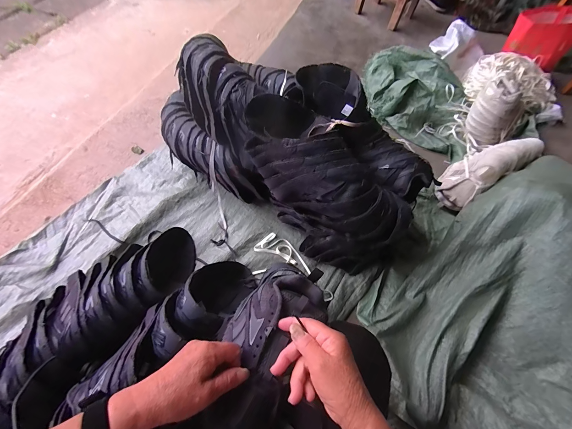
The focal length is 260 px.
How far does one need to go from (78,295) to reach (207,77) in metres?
0.61

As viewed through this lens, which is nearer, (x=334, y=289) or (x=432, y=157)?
(x=334, y=289)

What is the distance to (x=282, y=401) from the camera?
1.115 ft

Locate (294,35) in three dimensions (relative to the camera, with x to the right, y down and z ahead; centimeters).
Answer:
(5.3, -106.0, 156.4)

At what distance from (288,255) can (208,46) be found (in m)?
0.63

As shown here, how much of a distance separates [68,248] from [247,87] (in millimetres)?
717

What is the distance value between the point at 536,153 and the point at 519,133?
433 millimetres

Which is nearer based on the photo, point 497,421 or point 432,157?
point 497,421

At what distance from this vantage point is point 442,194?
957 mm

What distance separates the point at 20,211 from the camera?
0.86 metres

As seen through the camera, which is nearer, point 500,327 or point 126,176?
point 500,327

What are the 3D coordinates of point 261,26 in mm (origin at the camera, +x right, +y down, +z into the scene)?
(-146, -1138, 1602)

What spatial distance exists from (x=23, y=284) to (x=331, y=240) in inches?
34.10

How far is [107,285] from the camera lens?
2.073 feet

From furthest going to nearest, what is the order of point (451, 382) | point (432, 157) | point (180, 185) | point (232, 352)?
point (432, 157) > point (180, 185) > point (451, 382) > point (232, 352)

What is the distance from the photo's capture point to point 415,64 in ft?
4.57

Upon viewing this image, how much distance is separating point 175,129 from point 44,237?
0.52m

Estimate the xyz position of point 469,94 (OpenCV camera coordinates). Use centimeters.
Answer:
(92.4, -60.7, 133.7)

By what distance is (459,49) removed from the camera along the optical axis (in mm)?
1444

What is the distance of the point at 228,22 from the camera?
162.8cm

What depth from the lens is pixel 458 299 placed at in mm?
710

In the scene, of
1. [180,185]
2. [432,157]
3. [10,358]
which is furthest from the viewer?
[432,157]

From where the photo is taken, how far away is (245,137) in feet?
2.34
